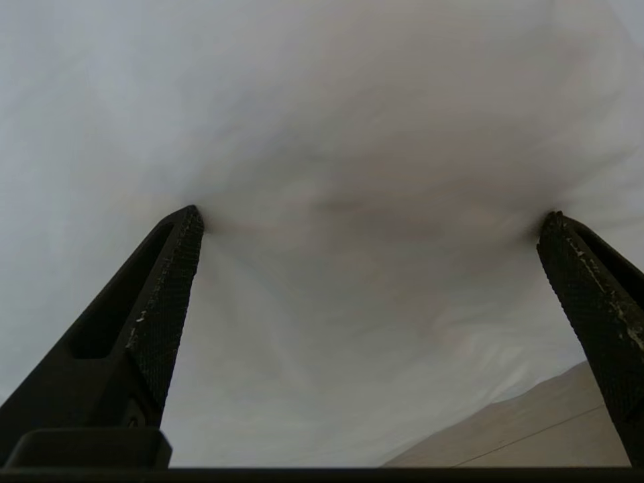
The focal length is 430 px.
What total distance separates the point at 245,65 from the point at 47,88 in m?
0.066

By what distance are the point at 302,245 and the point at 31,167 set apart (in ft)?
0.324

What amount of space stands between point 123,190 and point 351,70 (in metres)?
0.089

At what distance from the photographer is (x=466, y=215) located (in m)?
0.146

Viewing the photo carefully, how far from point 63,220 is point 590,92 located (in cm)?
18.4

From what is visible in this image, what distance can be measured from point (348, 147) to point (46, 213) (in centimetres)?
11.3

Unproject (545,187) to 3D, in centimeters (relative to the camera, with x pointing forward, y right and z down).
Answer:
(13.8, 7.5, -1.8)

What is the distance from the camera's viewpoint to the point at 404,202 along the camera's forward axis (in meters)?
0.144

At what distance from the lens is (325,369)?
0.182m

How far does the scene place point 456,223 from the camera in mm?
148

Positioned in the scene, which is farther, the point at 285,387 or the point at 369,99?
the point at 285,387

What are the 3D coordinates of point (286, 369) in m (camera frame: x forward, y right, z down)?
(0.182, -0.015, 0.054)

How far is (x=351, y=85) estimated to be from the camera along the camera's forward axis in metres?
0.128

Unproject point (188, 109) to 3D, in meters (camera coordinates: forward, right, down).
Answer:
(0.138, -0.042, -0.042)

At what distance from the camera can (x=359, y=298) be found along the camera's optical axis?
16.7 cm

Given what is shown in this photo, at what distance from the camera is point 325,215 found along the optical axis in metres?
0.148

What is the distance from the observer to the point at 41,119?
146 millimetres

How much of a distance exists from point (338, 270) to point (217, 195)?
5.1 cm

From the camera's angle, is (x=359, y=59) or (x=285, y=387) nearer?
(x=359, y=59)

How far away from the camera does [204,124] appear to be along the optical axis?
138 mm
